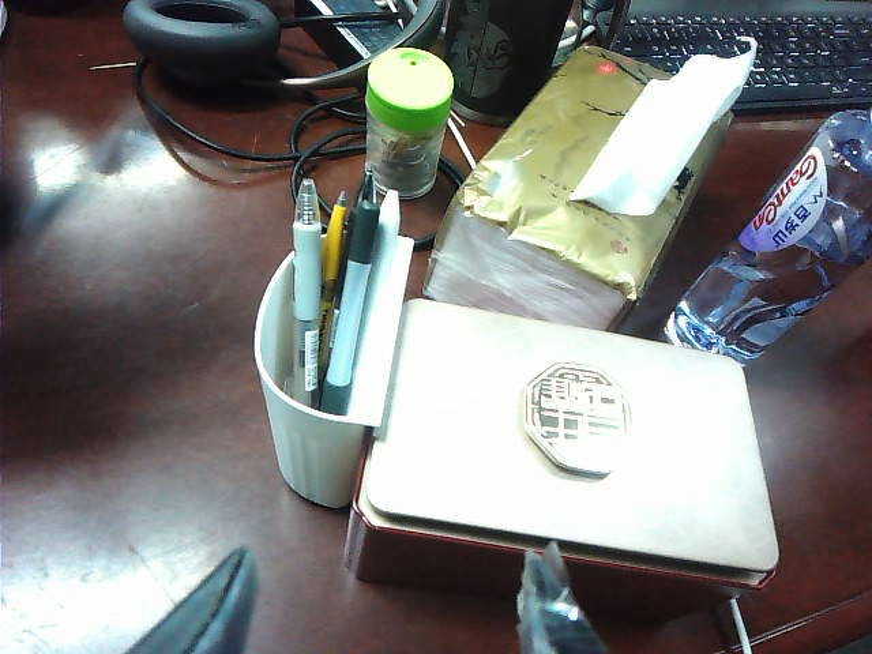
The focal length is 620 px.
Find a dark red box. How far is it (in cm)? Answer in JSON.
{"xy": [572, 457], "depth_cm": 22.7}
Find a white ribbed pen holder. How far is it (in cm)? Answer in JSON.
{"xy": [314, 414], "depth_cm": 21.5}
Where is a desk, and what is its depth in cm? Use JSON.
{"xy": [123, 410], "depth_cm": 30.7}
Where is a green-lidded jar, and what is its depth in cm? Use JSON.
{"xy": [408, 120], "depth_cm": 35.7}
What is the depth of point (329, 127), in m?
0.445
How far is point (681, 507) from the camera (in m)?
0.229
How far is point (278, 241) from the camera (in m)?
0.380
